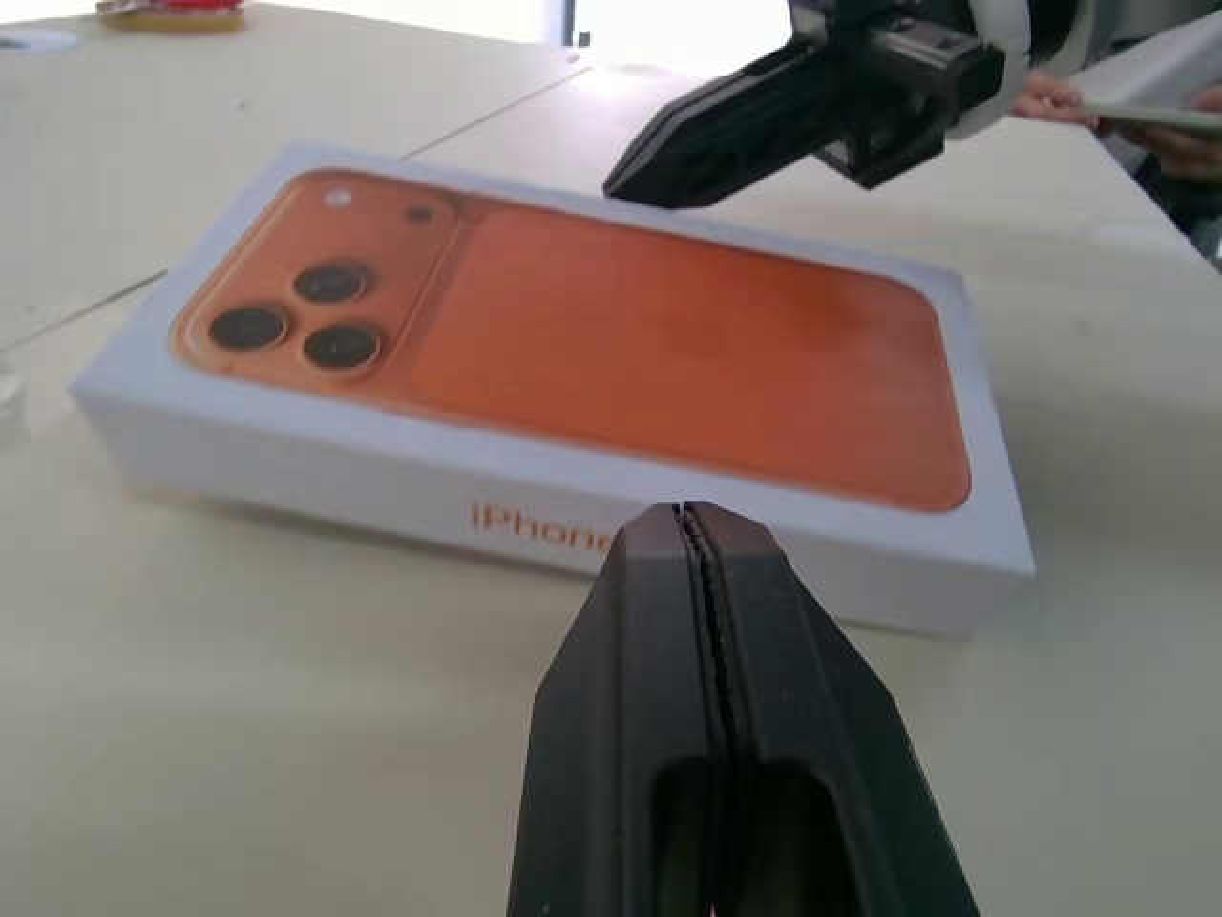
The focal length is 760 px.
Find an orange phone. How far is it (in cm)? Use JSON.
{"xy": [422, 300], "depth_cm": 16.4}
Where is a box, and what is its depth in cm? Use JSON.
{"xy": [447, 358], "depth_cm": 15.4}
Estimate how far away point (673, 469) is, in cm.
14.2
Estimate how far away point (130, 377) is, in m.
0.141
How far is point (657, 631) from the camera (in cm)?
6.7
